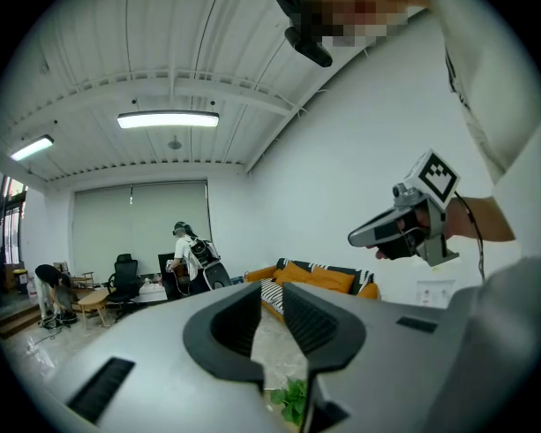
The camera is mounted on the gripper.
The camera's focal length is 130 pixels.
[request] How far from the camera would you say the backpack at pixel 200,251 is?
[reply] roughly 155 centimetres
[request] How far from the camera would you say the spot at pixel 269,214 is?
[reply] roughly 273 centimetres
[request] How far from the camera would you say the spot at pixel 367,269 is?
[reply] roughly 111 centimetres
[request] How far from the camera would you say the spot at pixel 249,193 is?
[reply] roughly 337 centimetres
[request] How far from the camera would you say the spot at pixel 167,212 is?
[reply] roughly 260 centimetres
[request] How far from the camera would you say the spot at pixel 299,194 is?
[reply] roughly 191 centimetres
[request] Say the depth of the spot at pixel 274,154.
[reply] roughly 240 centimetres
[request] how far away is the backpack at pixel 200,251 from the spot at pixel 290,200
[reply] roughly 150 centimetres
